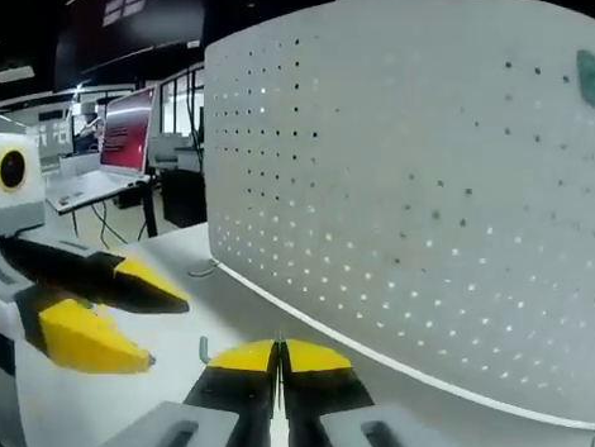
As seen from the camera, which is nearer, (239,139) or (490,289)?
(490,289)

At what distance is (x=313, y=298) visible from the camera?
0.32 m

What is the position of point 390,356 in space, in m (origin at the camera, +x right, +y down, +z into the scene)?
(0.106, 0.149, 0.262)

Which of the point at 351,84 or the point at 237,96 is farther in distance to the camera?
the point at 237,96

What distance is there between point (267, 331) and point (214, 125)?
0.979 ft

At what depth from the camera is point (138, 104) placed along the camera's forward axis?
58.7cm

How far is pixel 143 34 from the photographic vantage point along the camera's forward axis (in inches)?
17.48

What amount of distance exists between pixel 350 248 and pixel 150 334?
0.864ft

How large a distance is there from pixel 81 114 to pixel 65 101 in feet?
2.93

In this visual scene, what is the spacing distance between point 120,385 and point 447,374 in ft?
1.12

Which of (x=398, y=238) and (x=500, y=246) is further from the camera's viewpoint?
(x=398, y=238)

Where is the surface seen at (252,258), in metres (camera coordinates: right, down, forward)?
(-0.064, 0.051, 0.381)

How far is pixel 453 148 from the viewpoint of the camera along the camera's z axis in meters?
0.18

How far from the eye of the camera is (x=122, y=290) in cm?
11.6

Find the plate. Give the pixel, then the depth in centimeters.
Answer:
[424, 182], 20.2 centimeters

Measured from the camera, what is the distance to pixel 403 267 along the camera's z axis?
23.3cm

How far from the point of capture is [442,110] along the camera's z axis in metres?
0.17

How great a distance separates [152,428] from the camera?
44 mm
